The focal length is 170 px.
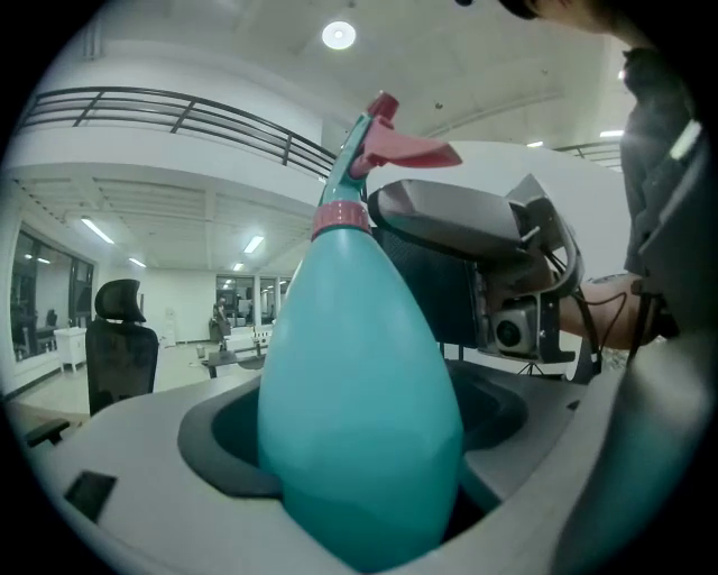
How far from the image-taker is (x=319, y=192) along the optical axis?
1978 mm

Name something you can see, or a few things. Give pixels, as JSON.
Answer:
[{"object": "spray bottle", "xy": [359, 428]}]
